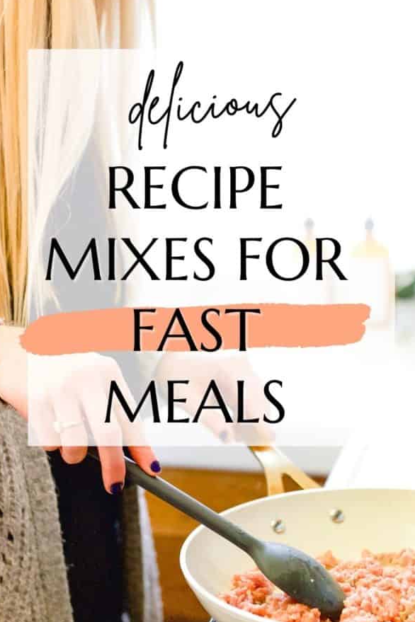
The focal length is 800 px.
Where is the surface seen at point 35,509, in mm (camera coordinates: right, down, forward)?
(-169, 195, 782)

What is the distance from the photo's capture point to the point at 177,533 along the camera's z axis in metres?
1.10

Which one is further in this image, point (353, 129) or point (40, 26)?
point (353, 129)

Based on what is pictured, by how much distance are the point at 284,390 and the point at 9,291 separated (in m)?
0.25

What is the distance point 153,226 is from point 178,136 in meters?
0.08

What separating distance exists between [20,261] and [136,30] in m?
0.21

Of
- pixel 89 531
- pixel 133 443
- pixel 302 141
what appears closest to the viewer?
pixel 133 443

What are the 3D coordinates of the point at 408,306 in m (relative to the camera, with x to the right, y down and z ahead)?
(0.35, -0.01, 1.38)

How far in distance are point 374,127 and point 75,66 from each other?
0.35m

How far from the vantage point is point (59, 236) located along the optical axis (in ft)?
2.19

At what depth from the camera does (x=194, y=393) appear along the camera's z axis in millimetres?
681

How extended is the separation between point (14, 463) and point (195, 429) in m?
0.17

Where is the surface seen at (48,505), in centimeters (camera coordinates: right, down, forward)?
(-16, 19, 79)

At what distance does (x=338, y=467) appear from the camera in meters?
0.93

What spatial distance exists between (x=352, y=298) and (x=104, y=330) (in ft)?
0.69

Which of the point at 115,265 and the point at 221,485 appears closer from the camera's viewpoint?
the point at 115,265

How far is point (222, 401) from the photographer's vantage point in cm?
69

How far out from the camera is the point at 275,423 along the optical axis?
0.69m

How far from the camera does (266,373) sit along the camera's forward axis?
2.29 feet

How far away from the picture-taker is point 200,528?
0.60 metres

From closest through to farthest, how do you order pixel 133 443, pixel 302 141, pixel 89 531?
1. pixel 133 443
2. pixel 302 141
3. pixel 89 531

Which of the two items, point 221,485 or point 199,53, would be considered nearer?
point 199,53

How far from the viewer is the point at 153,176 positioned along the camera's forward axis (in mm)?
665
